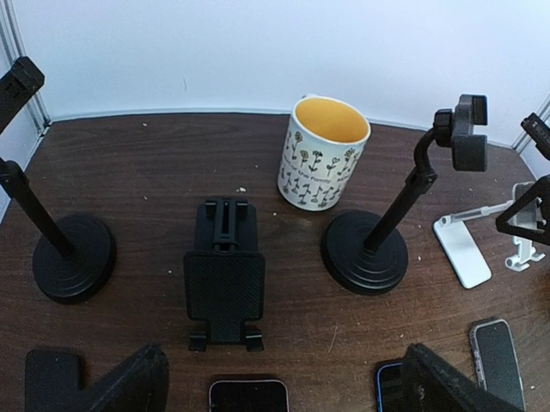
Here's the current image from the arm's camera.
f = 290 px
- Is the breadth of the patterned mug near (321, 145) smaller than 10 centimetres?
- yes
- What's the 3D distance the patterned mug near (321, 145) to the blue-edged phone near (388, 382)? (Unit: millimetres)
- Looks like 251 millimetres.
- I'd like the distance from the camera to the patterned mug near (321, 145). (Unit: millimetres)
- Close to 278 millimetres.
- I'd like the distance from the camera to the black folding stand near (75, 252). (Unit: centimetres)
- The depth is 26 centimetres.
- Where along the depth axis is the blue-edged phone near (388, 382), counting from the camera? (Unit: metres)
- Around 0.25 metres.
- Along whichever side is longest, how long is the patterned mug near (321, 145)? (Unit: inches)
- Estimated 5 inches.
